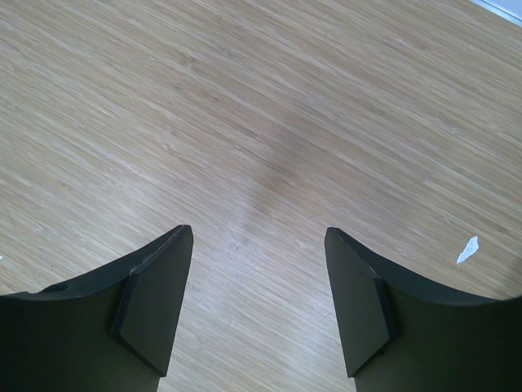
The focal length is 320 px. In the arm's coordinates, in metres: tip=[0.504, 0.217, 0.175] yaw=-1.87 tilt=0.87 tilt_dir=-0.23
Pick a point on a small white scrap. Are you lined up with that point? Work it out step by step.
Small white scrap: at (471, 247)
Going straight down, the gripper lands at: (272, 214)
Gap right in the image ≈ 0.182 m
Gap up in the image ≈ -0.029 m
Image right, in the arm's axes = (cos(yaw), sin(yaw)) = (cos(-1.87), sin(-1.87)) = (-0.295, -0.956)
Image up, in the arm's axes = (-sin(yaw), cos(yaw)) = (0.956, -0.295)
Move = gap right × image right + gap up × image up = 0.182 × (-0.295, -0.956) + (-0.029) × (0.956, -0.295) = (-0.081, -0.165) m
New position = tip + move = (0.504, 0.217) + (-0.081, -0.165) = (0.423, 0.052) m
Distance to move = √((-0.081)² + (-0.165)²) = 0.184 m
Lined up (within 0.02 m)? 0.184 ≥ 0.02, so no
